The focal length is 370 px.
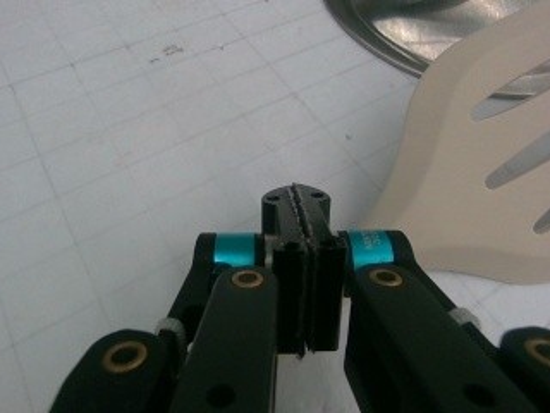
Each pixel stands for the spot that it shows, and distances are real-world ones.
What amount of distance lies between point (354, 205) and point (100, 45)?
12.5 centimetres

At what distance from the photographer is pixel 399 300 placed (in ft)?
0.202

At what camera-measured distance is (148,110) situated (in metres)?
0.138

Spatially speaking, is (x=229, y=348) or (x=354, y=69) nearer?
(x=229, y=348)

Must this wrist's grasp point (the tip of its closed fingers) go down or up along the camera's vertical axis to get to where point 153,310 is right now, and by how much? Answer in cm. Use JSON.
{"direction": "down", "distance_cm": 2.3}

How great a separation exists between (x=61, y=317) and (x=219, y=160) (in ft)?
0.224

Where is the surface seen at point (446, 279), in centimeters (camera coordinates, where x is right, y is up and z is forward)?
(5.2, -2.2, 11.6)

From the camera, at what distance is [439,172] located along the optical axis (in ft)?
0.360

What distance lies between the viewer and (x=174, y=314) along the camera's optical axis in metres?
0.068

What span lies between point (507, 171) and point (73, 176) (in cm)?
15.3

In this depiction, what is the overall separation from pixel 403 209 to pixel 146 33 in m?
0.133

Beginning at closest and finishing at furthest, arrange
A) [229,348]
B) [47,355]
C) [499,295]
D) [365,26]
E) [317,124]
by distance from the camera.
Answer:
[229,348], [47,355], [499,295], [317,124], [365,26]

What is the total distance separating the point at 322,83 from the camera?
0.154m

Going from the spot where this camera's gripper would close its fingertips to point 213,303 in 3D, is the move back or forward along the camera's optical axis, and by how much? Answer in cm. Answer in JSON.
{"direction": "back", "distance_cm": 5.2}

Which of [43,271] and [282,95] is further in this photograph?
[282,95]

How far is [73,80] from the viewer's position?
0.469 feet

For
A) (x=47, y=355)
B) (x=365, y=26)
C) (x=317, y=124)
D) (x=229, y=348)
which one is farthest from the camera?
(x=365, y=26)

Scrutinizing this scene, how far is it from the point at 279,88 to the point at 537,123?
0.087m

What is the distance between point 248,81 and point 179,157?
0.045 metres

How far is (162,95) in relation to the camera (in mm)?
143

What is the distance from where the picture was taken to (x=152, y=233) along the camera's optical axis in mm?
115

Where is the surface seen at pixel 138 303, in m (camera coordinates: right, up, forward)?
(-0.039, -0.028, 0.104)

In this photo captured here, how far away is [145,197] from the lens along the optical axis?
0.395 ft

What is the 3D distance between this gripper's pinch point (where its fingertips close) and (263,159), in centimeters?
3.1

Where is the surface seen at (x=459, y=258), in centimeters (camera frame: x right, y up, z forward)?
(5.5, -1.6, 11.5)

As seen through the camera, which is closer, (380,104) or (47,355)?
(47,355)

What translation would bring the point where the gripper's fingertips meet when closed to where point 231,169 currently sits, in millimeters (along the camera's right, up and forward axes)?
(-18, 19, 16)
